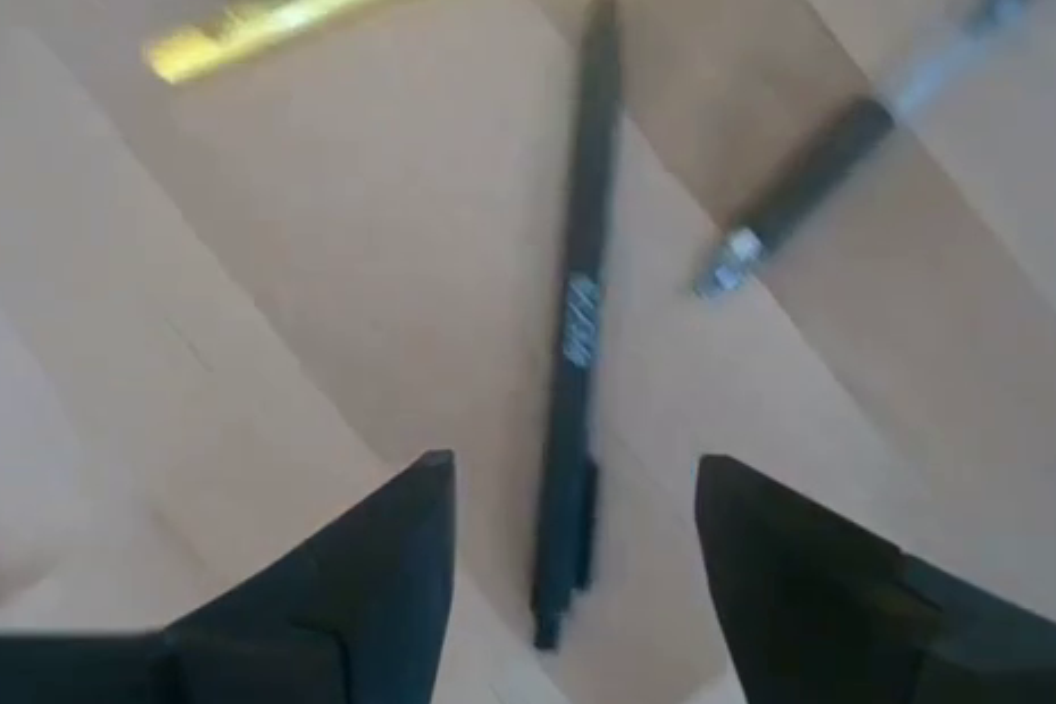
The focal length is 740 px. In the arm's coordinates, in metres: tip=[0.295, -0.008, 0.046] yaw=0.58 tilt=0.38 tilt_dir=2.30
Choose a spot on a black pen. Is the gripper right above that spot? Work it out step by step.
Black pen: at (571, 473)
Where the gripper would land: (569, 446)
Gap right in the image ~ 0.000 m
Gap up in the image ~ -0.006 m
Image right, in the arm's axes = (cos(yaw), sin(yaw)) = (cos(0.58), sin(0.58)) = (0.836, 0.548)
Image up, in the arm's axes = (-sin(yaw), cos(yaw)) = (-0.548, 0.836)
Move = gap right * image right + gap up * image up = 0.000 * (0.836, 0.548) + (-0.006) * (-0.548, 0.836) = (0.003, -0.005) m
New position = tip + move = (0.295, -0.008) + (0.003, -0.005) = (0.298, -0.013) m
Length of the move = sqrt(0.003**2 + (-0.005)**2) = 0.006 m
Lined up (within 0.02 m)? 0.006 < 0.02, so yes
